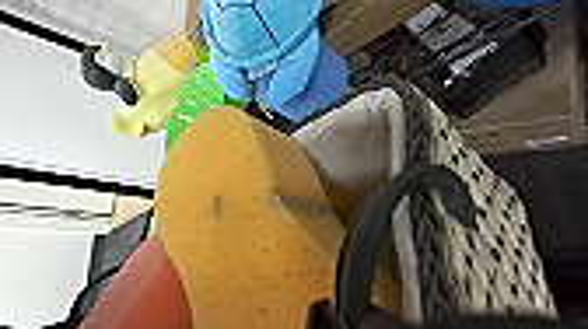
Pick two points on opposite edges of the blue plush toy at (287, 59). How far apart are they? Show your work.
Actual size ≈ 15.7 cm
Endpoints: (211, 59), (337, 59)
Size in the image = 337 - 211 = 126 px
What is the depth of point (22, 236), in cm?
244.5
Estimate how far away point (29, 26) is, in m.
0.683
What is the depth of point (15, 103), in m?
1.013
